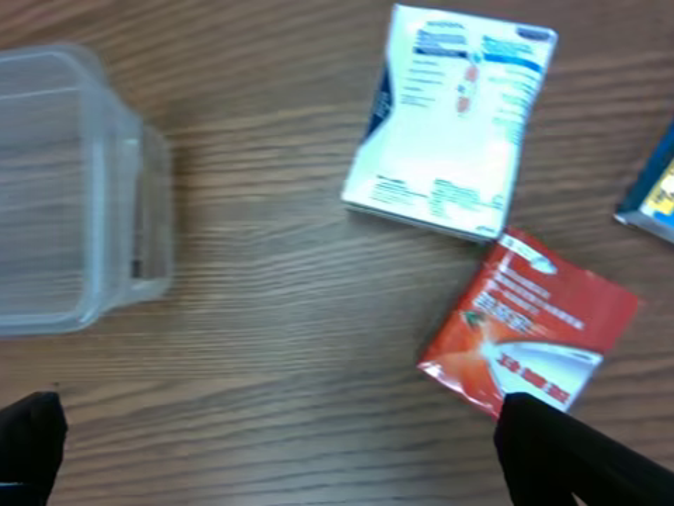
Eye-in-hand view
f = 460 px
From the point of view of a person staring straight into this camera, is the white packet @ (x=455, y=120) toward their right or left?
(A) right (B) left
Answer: (B)
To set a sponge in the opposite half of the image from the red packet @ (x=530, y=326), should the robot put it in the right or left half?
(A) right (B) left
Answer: (B)
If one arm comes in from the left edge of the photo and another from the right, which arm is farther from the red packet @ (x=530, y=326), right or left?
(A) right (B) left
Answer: (B)
